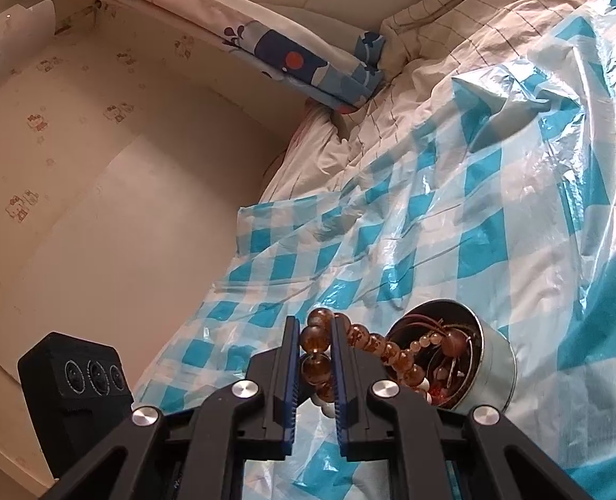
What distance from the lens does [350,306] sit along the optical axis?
1.318 feet

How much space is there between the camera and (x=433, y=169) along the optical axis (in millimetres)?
423

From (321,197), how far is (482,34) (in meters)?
0.493

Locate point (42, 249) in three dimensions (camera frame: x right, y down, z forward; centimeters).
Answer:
(-81.1, -0.2, 74.2)

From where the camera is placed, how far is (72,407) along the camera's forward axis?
10.2 centimetres

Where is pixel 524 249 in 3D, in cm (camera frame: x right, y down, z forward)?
(16.8, 0.0, 21.2)

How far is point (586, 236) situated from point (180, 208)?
1.068 metres

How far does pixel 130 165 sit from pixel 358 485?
112.4 centimetres

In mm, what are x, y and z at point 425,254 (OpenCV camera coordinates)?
(122, 5, 322)

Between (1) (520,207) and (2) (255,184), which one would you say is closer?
(1) (520,207)

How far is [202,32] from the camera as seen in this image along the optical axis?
0.835 m

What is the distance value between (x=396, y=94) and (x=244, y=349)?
0.697 m

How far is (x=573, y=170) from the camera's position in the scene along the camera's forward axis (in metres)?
0.189

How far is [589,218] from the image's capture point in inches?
6.09

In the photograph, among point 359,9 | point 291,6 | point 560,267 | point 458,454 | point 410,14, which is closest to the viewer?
point 458,454

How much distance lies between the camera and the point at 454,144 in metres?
0.399

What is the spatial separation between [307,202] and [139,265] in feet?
1.826

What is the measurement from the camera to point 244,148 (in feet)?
4.047

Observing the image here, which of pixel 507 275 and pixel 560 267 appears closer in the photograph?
pixel 560 267

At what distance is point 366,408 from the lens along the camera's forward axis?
7.5 cm

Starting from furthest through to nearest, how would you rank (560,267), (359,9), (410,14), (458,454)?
(359,9) > (410,14) > (560,267) > (458,454)

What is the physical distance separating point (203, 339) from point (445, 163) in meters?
0.526

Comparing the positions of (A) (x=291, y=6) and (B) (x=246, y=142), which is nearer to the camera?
(A) (x=291, y=6)
